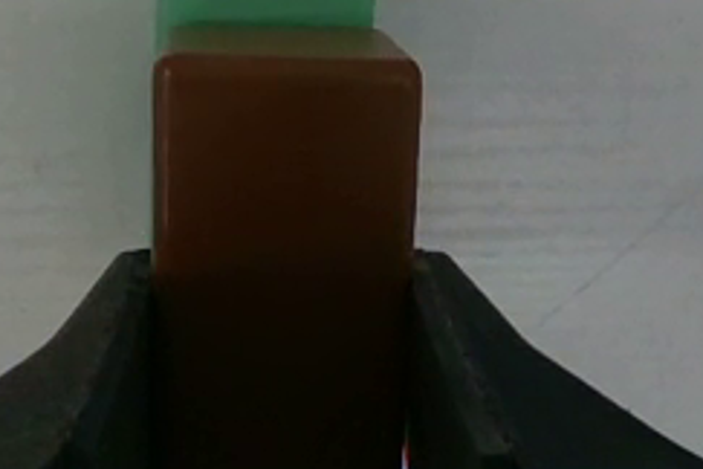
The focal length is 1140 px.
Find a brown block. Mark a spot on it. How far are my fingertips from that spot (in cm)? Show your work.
Where the fingertips would meet: at (290, 250), depth ≈ 14.9 cm
Brown block: at (287, 125), depth ≈ 12.6 cm
Forward = object depth - fingertip depth = 12.6 - 14.9 = -2.3 cm
Right of the fingertips ≈ 0.0 cm
Down from the fingertips ≈ -1.7 cm
Straight-line distance = sqrt(forward^2 + right^2 + down^2) = sqrt((-2.3)^2 + 0.0^2 + (-1.7)^2) = 2.9 cm
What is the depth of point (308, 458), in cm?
13.2
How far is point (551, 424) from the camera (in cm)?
8.8
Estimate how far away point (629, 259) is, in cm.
19.7
